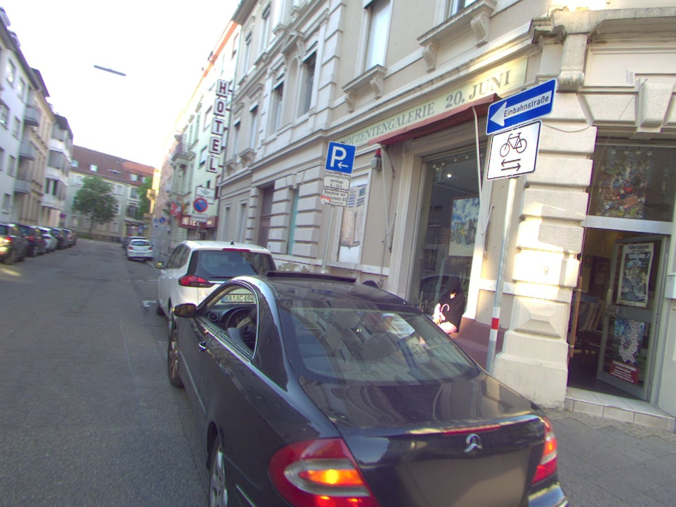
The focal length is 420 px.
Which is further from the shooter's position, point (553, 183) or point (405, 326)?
point (553, 183)

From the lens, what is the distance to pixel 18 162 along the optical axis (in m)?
33.8

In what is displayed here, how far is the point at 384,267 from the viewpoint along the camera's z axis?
8.31 m

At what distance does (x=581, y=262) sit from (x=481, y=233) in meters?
1.46

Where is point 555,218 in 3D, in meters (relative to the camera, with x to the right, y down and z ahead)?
(2.77, -0.43, 5.31)

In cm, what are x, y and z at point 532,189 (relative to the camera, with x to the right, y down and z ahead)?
(253, -81, 544)

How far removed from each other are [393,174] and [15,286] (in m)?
9.52

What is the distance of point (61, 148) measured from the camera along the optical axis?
45057 millimetres

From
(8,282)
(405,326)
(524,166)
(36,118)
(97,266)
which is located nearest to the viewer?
(405,326)

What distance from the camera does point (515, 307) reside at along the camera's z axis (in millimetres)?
5475

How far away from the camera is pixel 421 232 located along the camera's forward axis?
817cm

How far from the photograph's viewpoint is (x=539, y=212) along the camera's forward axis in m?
5.37

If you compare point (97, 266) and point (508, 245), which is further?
point (97, 266)

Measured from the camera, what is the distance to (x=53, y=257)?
23.2m

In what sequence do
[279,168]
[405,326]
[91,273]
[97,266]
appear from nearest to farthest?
[405,326]
[279,168]
[91,273]
[97,266]

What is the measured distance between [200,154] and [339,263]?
2462cm

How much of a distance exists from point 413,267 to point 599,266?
8.53m

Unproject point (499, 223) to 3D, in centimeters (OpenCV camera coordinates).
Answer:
(230, -41, 595)

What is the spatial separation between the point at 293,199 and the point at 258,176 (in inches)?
139

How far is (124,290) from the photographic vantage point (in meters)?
12.7

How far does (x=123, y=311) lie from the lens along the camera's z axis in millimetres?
8960

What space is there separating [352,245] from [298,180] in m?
3.62

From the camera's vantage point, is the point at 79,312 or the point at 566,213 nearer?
the point at 566,213
